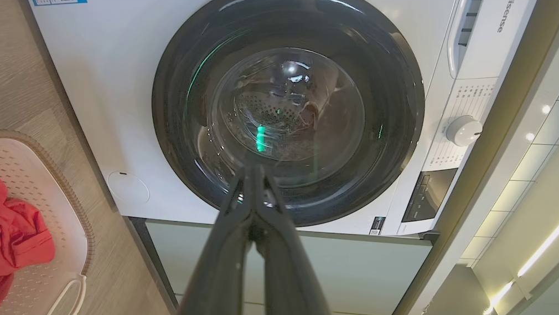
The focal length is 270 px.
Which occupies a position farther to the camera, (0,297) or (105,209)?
(105,209)

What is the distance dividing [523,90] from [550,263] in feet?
3.44

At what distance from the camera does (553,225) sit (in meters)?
1.05

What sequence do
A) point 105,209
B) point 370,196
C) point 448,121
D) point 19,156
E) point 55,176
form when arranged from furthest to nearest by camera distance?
1. point 105,209
2. point 370,196
3. point 448,121
4. point 55,176
5. point 19,156

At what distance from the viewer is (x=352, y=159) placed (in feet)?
1.78

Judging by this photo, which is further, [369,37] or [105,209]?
[105,209]

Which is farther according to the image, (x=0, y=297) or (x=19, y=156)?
(x=0, y=297)

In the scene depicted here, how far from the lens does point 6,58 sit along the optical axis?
41.0 centimetres

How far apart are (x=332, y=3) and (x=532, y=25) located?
11.89 inches

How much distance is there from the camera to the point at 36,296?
15.80 inches

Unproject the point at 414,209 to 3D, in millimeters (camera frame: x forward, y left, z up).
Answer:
(629, -299, -115)

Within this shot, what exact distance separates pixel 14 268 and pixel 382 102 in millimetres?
640

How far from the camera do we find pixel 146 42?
1.437 ft

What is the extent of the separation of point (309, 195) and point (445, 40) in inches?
14.37

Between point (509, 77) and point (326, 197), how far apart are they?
37.5cm

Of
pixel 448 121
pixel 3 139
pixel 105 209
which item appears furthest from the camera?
pixel 105 209

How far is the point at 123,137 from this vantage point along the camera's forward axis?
1.851ft

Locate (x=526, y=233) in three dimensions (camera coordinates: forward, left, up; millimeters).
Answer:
(1157, -1009, -311)

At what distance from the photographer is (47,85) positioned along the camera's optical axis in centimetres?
49.7

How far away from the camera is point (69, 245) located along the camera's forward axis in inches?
17.76

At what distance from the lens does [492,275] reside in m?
1.34

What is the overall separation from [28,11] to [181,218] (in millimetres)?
549

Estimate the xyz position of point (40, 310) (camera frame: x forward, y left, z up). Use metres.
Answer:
(0.389, 0.365, -0.235)
